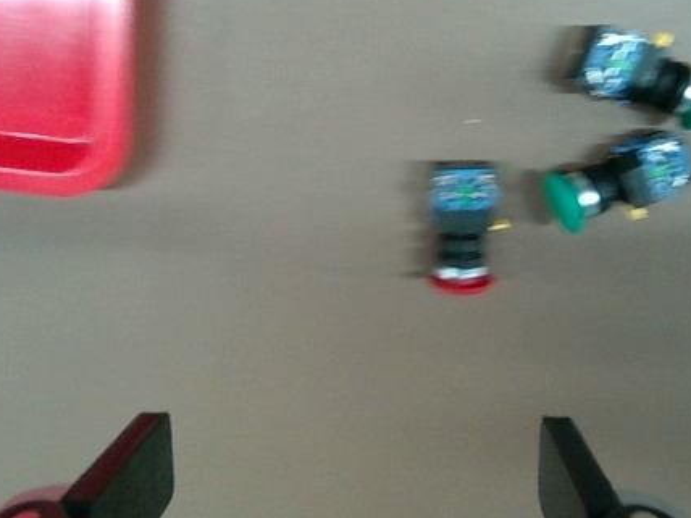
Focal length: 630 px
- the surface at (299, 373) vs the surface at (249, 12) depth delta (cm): 7.8
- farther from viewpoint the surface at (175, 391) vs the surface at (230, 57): surface at (175, 391)
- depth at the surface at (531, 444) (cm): 43.6
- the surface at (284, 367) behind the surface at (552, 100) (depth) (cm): 6.3
